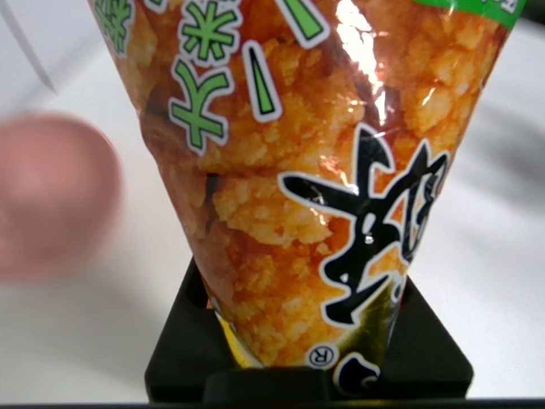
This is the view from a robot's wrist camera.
Looking through the camera, the surface at (76, 144) is about 327 millimeters away.
In this image, the depth of the surface at (532, 83) is roughly 490 millimeters.
Measured in 3D, the distance from the surface at (149, 228) to the surface at (76, 144) is 101 millimeters.
The segment joining the surface at (517, 78) and the surface at (21, 137) has a length of 587 millimeters.
Along the camera's viewing axis, the surface at (149, 228) is 356 millimeters out.
The 3D distance between the surface at (149, 271) and the surface at (137, 210) comes to 67 millimeters.
From the viewpoint of this photo, the surface at (21, 137) is 326 millimeters away.
